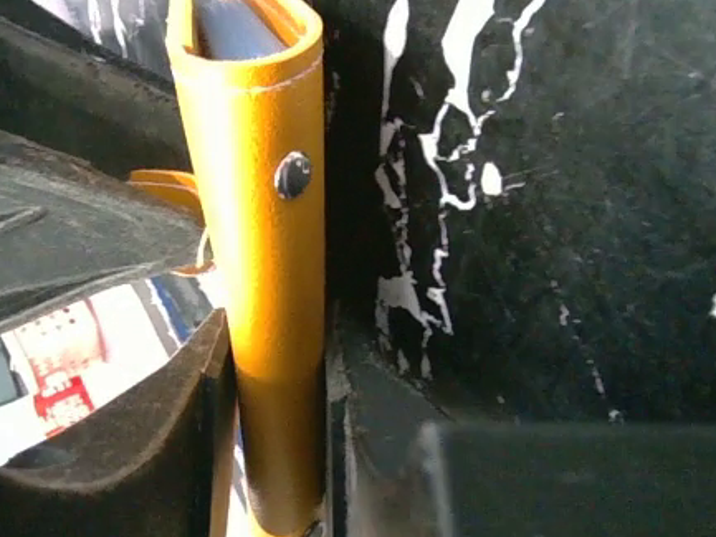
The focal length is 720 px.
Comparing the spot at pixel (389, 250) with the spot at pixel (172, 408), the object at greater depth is the spot at pixel (389, 250).
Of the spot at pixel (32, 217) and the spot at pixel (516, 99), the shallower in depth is the spot at pixel (516, 99).
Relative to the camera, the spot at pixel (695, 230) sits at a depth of 0.074 meters.
